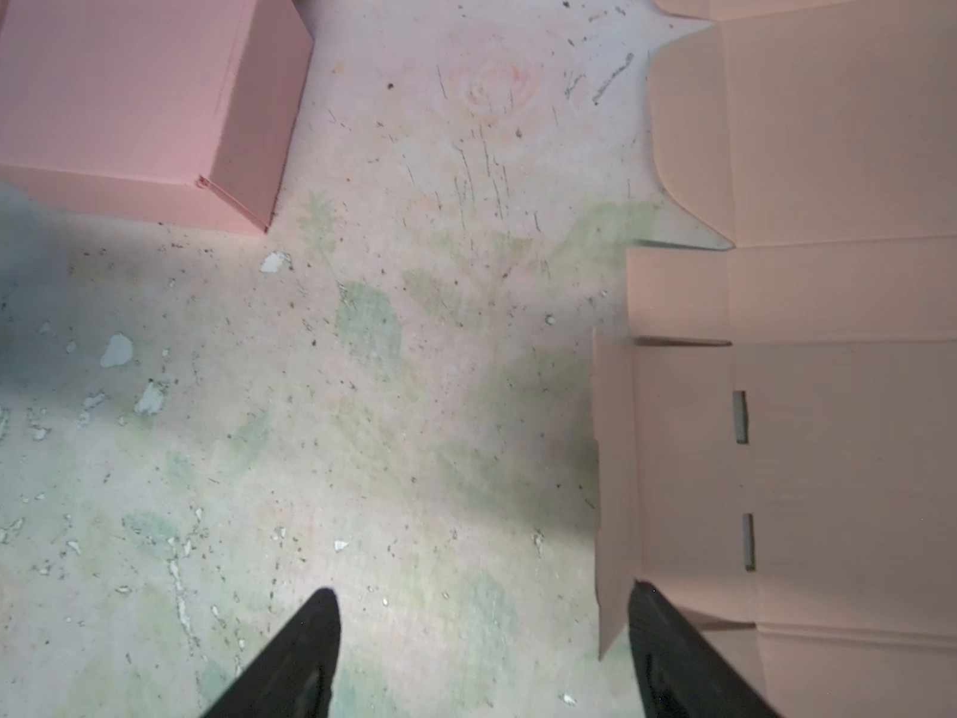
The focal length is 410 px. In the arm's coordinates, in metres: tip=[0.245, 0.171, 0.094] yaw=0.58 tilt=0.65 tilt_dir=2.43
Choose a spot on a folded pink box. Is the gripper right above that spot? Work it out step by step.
Folded pink box: at (137, 106)
Spot straight below the gripper: (513, 532)
Offset right in the image ~ -0.165 m
Offset up in the image ~ 0.180 m
Image right, in the arm's axes = (cos(yaw), sin(yaw)) = (cos(0.58), sin(0.58)) = (0.836, 0.548)
Image up, in the arm's axes = (-sin(yaw), cos(yaw)) = (-0.548, 0.836)
Move = offset right * image right + offset up * image up = -0.165 * (0.836, 0.548) + 0.180 * (-0.548, 0.836) = (-0.237, 0.060) m
Goal = tip + move = (0.245, 0.171) + (-0.237, 0.060) = (0.008, 0.231) m
Length of the move = sqrt((-0.237)**2 + 0.060**2) = 0.244 m
Lined up (within 0.02 m)? 0.244 >= 0.02, so no
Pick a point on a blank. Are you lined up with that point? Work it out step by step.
Blank: at (875, 298)
Spot straight below the gripper: (513, 532)
Offset right in the image ~ 0.146 m
Offset up in the image ~ 0.090 m
Image right, in the arm's axes = (cos(yaw), sin(yaw)) = (cos(0.58), sin(0.58)) = (0.836, 0.548)
Image up, in the arm's axes = (-sin(yaw), cos(yaw)) = (-0.548, 0.836)
Move = offset right * image right + offset up * image up = 0.146 * (0.836, 0.548) + 0.090 * (-0.548, 0.836) = (0.073, 0.155) m
Goal = tip + move = (0.245, 0.171) + (0.073, 0.155) = (0.318, 0.326) m
Length of the move = sqrt(0.073**2 + 0.155**2) = 0.171 m
Lined up (within 0.02 m)? 0.171 >= 0.02, so no
